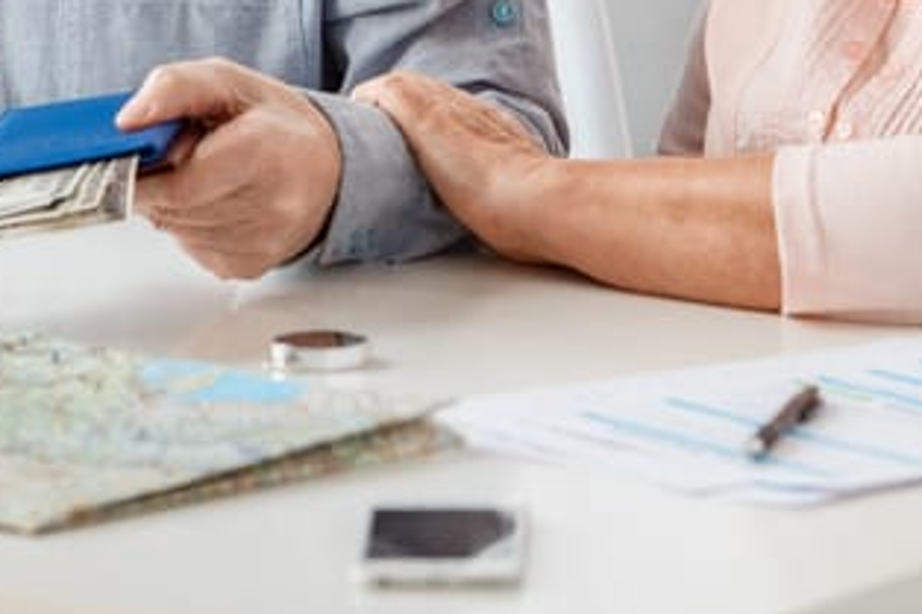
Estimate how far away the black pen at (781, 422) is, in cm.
196.4
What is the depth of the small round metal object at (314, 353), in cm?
205.9
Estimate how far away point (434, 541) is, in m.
1.837
